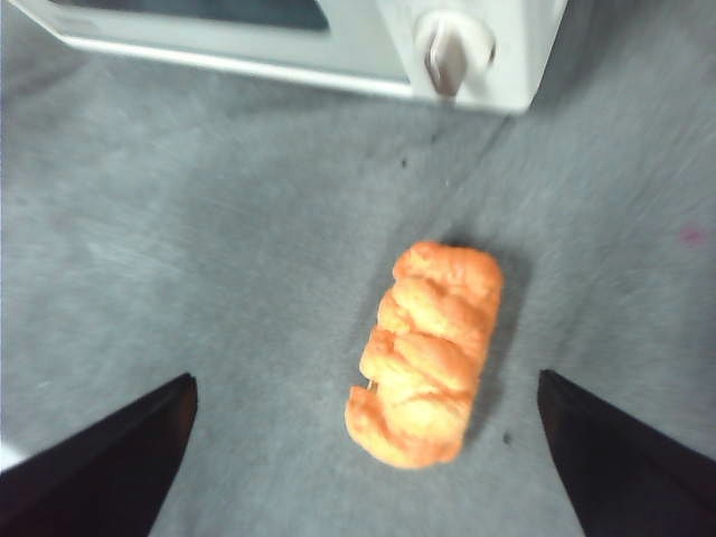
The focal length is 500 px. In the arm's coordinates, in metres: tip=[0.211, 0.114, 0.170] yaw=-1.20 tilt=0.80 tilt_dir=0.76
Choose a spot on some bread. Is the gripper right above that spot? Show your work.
Bread: pixel (431, 352)
Where the gripper would land: (461, 419)
Offset right in the image ≈ -0.011 m
Offset up in the image ≈ 0.028 m
Image right, in the arm's axes = (cos(yaw), sin(yaw)) = (cos(-1.20), sin(-1.20)) = (0.362, -0.932)
Image up, in the arm's axes = (-sin(yaw), cos(yaw)) = (0.932, 0.362)
Move = offset right * image right + offset up * image up = -0.011 * (0.362, -0.932) + 0.028 * (0.932, 0.362) = (0.022, 0.020) m
Goal = tip + move = (0.211, 0.114) + (0.022, 0.020) = (0.233, 0.134) m
Distance to move = sqrt(0.022^2 + 0.020^2) = 0.030 m
Lined up (within 0.02 m)? 0.030 >= 0.02, so no
